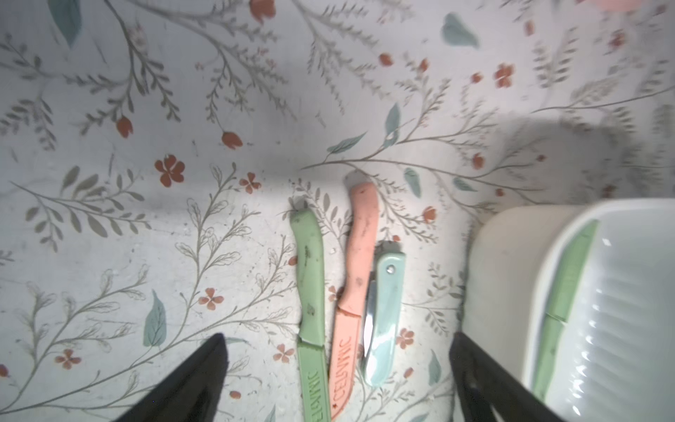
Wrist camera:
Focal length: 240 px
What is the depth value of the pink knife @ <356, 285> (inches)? 6.4 inches
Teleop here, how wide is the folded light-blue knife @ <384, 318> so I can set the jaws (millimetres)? 24 millimetres
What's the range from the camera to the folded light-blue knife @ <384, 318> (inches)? 6.7 inches
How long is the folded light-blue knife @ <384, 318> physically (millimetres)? 102 millimetres
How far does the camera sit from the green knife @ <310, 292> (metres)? 0.154 metres
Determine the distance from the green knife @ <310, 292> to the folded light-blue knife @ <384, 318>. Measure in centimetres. 5.8 centimetres
